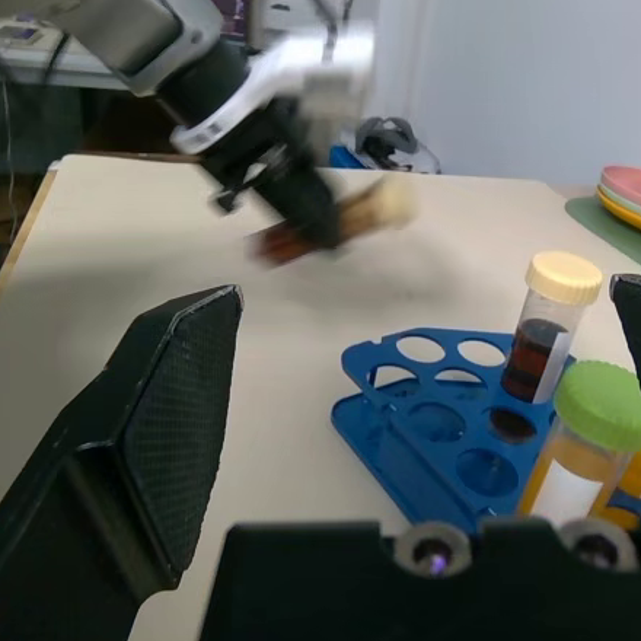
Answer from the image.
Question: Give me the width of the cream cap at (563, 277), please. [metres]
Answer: About 0.032 m across.

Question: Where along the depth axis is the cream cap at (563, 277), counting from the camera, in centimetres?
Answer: It's about 25.8 cm away.

